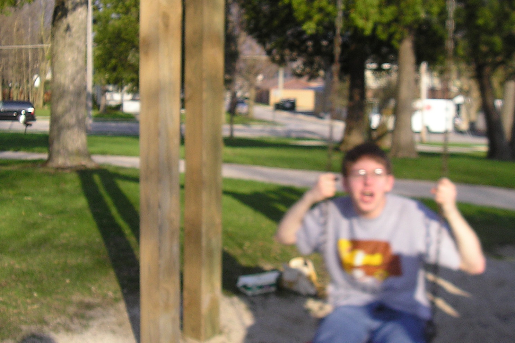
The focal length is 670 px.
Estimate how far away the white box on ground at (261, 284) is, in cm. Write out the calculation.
Edge pixels: (236, 283), (279, 275)
Actual size ≈ 39.2 cm
Apparent size = √((279 − 236)² + (283 − 275)²) = 44 px
Depth = focal length × actual size / apparent size = 670 × 39.2 / 44 = 596.9 cm
